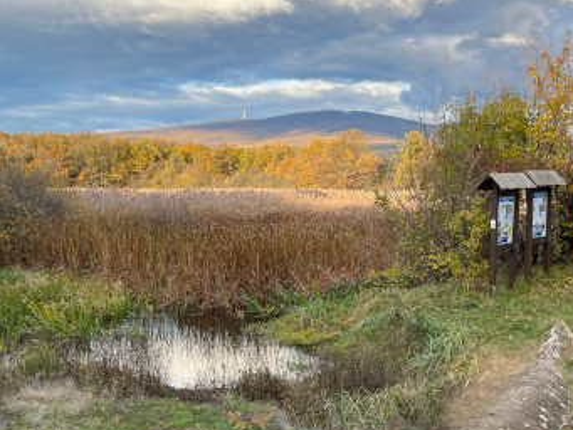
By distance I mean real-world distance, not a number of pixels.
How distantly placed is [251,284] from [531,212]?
540 cm

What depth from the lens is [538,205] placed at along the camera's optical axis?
12063 mm

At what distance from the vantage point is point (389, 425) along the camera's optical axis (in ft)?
21.6

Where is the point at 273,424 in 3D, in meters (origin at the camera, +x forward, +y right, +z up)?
(6.47, -0.13, -2.03)

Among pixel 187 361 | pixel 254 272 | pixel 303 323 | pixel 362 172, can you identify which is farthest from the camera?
pixel 362 172

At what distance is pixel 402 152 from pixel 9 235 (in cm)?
870

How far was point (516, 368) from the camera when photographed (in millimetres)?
7889

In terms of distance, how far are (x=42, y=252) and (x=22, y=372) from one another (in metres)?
6.98

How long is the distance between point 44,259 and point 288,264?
17.8ft

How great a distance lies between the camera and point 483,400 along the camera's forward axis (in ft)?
23.9

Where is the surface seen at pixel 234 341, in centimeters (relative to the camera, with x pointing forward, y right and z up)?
(1083, -85, -206)

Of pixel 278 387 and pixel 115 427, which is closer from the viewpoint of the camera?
pixel 115 427

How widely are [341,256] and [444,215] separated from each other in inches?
133

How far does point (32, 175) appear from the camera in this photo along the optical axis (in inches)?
679

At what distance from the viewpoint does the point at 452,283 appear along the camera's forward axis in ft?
38.2

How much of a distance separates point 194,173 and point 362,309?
91.5 ft

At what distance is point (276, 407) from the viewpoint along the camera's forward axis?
288 inches

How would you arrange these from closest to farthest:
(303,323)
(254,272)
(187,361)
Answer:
(187,361) < (303,323) < (254,272)

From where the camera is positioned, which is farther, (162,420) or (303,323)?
(303,323)

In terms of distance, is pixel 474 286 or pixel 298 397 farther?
pixel 474 286

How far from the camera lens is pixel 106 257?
44.6 ft

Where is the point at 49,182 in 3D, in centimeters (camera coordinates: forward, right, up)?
(1809, -647, 89)

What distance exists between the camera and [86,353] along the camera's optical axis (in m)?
9.43
